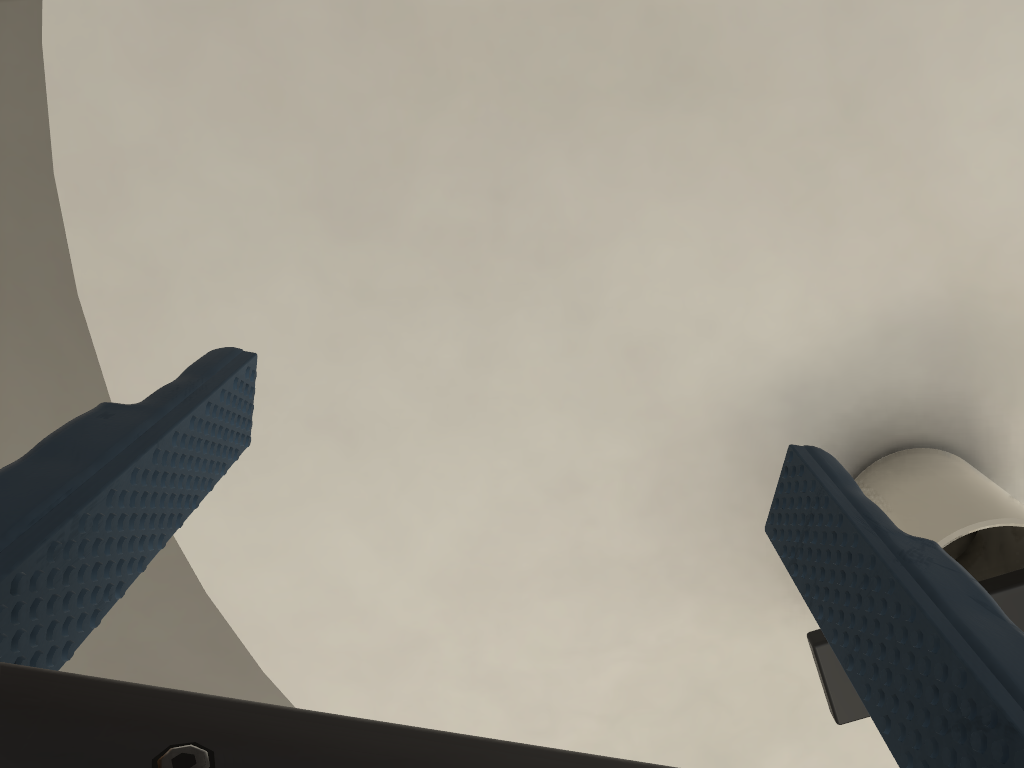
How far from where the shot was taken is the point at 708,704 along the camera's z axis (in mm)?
545

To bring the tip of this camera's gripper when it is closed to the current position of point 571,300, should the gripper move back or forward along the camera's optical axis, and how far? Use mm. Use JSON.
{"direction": "forward", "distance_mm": 257}

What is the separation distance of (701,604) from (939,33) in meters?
0.339

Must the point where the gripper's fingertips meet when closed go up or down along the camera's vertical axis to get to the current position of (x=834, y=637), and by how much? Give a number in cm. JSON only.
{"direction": "down", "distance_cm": 3.4}

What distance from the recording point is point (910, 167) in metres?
0.440

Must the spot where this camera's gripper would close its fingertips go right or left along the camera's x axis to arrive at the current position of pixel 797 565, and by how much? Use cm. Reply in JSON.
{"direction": "right", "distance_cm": 6.2}

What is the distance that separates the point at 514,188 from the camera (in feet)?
1.467

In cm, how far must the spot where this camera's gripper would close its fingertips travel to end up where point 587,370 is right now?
27.4

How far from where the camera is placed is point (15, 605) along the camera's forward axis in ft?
0.353

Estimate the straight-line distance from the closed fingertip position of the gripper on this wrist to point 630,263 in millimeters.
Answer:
270

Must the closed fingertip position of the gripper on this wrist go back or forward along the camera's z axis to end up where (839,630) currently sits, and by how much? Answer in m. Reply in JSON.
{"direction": "back", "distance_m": 0.044}

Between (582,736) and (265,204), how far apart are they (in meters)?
0.384

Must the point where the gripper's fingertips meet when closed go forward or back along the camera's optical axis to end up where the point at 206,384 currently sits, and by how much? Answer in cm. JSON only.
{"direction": "back", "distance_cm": 3.2}

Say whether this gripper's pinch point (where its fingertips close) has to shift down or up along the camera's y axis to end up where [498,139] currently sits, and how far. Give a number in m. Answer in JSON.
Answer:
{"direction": "up", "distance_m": 0.141}

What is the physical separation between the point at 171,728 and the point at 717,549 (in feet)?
1.546

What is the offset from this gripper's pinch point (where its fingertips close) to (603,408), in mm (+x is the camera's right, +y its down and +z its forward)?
(51, -1, 276)

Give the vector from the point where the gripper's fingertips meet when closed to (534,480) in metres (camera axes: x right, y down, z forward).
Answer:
(0.012, 0.042, 0.291)

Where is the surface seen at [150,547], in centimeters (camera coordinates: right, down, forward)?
(-6.4, 2.9, 15.1)

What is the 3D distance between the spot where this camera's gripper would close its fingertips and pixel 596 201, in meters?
0.268

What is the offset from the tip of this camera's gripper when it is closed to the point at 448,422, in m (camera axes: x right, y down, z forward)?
(-0.038, 0.008, 0.281)
